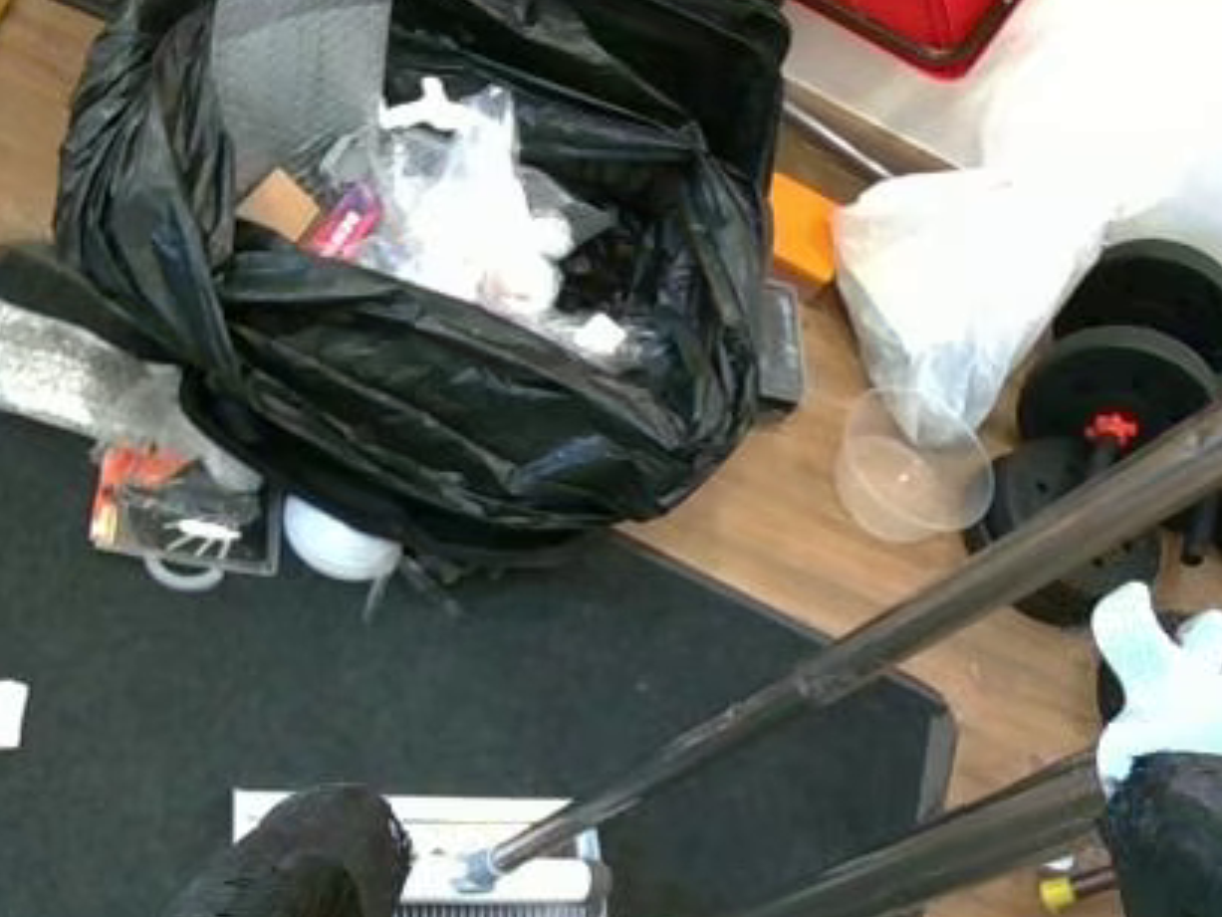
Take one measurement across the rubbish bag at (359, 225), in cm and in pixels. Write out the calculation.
Actual size ≈ 49.4 cm
Edges: (59, 200), (764, 261)
Size in the image = √((764 - 59)² + (261 - 200)²) = 708 px
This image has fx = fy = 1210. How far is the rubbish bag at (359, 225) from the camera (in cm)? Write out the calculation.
Distance from the camera = focal length · actual size / size in the image = 1210 · 49.4 / 708 = 84.4 cm
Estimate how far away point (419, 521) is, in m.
0.905
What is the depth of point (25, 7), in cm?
108.3
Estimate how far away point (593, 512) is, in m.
0.937
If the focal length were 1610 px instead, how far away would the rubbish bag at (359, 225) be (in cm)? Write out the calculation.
Distance from the camera = focal length · actual size / size in the image = 1610 · 49.4 / 708 = 112.3 cm
